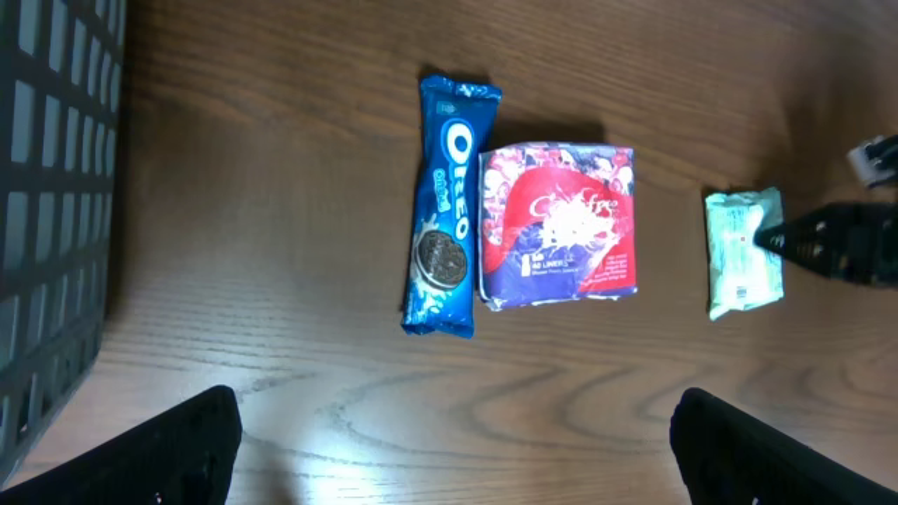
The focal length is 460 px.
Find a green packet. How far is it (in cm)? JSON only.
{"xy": [744, 212], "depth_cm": 45.2}
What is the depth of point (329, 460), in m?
0.36
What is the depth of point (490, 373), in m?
0.40
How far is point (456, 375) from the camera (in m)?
0.39
